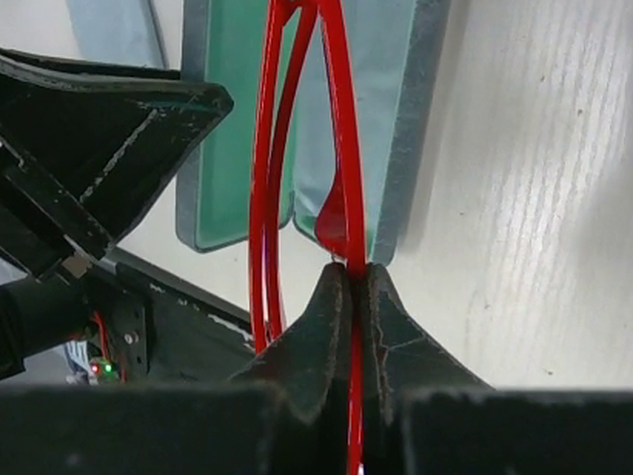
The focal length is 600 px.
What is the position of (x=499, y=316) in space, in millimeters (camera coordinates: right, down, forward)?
(86, 37, 276)

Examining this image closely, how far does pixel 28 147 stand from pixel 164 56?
0.22 metres

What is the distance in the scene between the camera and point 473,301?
28.4 cm

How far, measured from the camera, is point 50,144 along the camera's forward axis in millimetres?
208

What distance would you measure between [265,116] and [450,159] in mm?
155

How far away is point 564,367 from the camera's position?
0.26 meters

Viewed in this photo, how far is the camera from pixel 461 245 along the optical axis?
0.28 meters

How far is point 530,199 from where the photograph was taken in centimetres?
25.2

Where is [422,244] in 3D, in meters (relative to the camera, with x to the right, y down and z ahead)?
(0.053, 0.003, 0.296)

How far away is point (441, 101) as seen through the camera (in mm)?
269

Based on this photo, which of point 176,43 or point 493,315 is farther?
point 176,43

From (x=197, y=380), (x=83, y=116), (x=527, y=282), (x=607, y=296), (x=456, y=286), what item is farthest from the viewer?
(x=197, y=380)

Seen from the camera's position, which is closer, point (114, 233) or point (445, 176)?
point (114, 233)

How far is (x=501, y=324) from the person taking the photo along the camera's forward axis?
27.7cm

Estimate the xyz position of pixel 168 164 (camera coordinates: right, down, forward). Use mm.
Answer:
(-58, -29, 243)

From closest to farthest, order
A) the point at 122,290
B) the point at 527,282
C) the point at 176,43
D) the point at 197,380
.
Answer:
the point at 527,282 → the point at 176,43 → the point at 197,380 → the point at 122,290

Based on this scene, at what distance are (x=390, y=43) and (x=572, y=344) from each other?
15.5 cm

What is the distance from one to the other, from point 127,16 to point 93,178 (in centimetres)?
23.6

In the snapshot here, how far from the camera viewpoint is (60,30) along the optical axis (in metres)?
0.48

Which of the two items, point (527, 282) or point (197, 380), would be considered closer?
point (527, 282)

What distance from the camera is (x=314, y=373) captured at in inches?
3.28

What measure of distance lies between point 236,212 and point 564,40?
0.16m

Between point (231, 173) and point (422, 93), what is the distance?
9.5 cm
